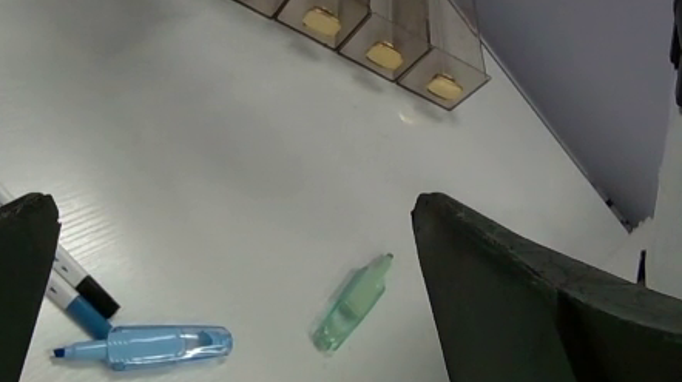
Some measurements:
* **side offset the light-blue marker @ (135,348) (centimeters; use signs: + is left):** 7.1
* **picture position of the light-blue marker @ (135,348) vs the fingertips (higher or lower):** lower
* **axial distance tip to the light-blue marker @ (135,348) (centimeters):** 5.4
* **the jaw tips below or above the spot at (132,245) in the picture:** above
